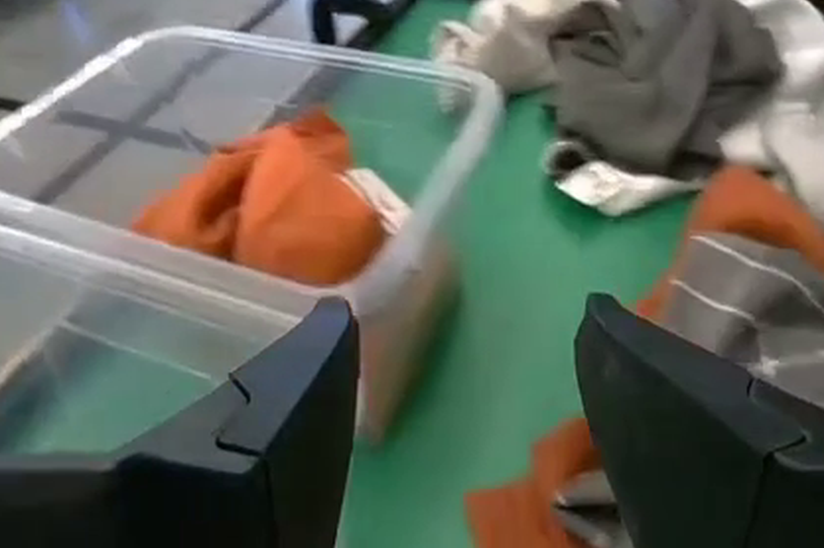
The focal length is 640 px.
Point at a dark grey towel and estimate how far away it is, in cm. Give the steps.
Pixel: (669, 64)
Opposite edges: (555, 108), (777, 54)
Span in pixels = sqrt((777 - 555)**2 + (108 - 54)**2) = 228 px
True span ~ 18.5 cm
Distance from the camera = focal length * true span / span in pixels = 640 * 18.5 / 228 = 51.9 cm
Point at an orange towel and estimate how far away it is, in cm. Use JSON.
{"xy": [267, 209], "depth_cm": 30.1}
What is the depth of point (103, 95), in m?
0.393
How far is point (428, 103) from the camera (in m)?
0.382
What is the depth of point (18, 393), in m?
0.383
